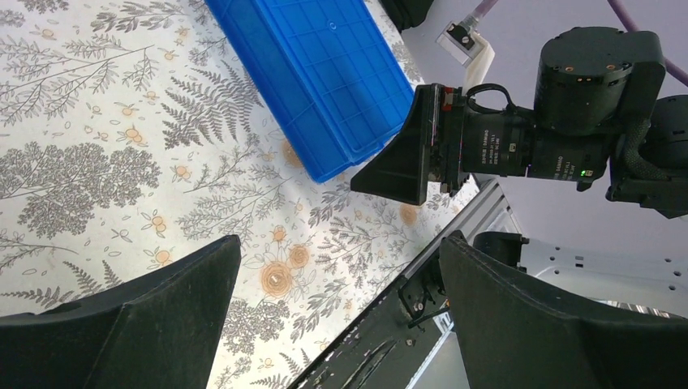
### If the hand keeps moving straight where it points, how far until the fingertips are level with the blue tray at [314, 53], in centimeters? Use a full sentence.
Looking down the gripper's axis, the fingertips are behind the blue tray by 33.6 centimeters.

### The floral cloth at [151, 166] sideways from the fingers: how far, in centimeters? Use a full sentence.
The left/right displacement of the floral cloth relative to the tool tip is 20.2 centimeters to the left.

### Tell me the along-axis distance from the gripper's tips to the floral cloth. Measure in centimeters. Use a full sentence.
The gripper's remaining advance to be level with the floral cloth is 17.7 centimeters.

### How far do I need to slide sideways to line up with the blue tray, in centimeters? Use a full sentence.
The side offset from the fingertips to the blue tray works out to 3.8 centimeters to the left.

